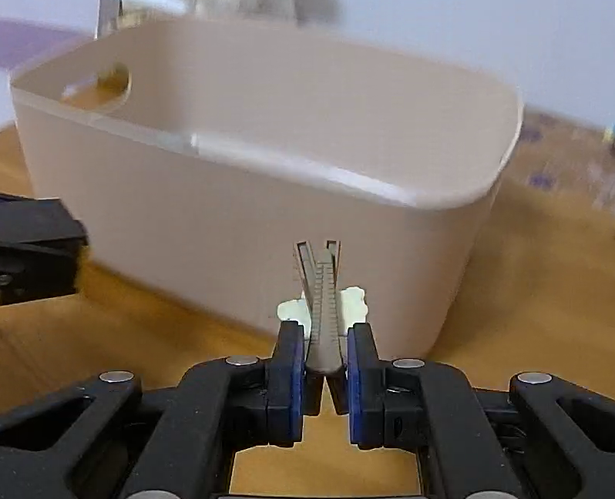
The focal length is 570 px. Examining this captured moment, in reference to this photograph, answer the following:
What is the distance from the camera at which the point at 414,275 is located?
25.3cm

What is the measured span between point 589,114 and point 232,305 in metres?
0.506

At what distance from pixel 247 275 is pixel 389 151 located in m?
0.189

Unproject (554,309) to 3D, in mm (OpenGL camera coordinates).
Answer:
(161, -42, -353)

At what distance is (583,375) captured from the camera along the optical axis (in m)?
0.308

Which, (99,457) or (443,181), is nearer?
(99,457)

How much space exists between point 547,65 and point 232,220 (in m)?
0.495

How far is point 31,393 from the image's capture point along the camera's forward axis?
0.911 ft

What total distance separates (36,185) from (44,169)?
24 millimetres

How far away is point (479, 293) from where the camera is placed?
36.5 cm

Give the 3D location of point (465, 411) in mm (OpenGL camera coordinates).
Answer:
(23, -25, -82)

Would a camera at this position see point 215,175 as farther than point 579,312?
No

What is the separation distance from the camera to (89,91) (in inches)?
23.47

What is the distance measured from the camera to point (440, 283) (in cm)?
26.5

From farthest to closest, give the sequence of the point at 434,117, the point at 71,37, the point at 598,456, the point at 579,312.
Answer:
the point at 71,37 > the point at 434,117 > the point at 579,312 > the point at 598,456

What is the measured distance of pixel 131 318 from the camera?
0.329m

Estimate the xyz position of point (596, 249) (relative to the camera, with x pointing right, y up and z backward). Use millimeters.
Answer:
(225, -2, -411)

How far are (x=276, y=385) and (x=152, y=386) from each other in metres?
0.211

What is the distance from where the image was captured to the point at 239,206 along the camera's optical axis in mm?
258

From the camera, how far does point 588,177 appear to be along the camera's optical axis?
0.502 metres

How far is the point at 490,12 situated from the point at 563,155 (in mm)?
195

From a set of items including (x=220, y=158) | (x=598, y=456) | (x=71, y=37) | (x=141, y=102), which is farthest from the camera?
(x=71, y=37)
